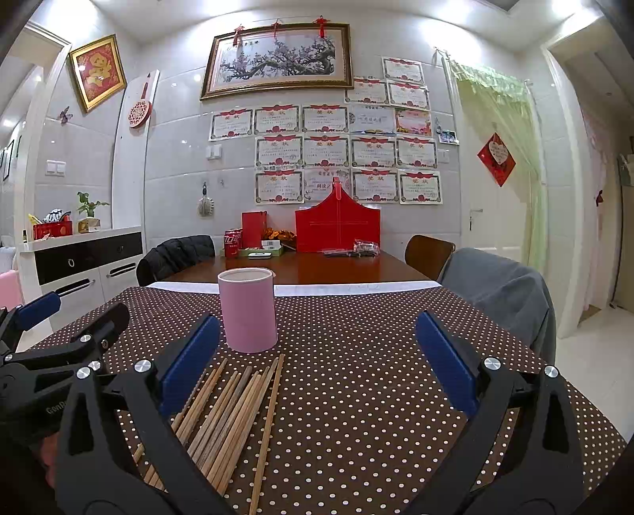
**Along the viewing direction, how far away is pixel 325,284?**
61.4 centimeters

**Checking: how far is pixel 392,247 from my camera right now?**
136.1 centimeters

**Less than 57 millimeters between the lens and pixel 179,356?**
nope

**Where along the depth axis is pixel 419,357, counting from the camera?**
28.0 centimeters

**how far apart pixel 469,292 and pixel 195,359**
68.1 centimeters

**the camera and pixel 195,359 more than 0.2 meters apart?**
nope

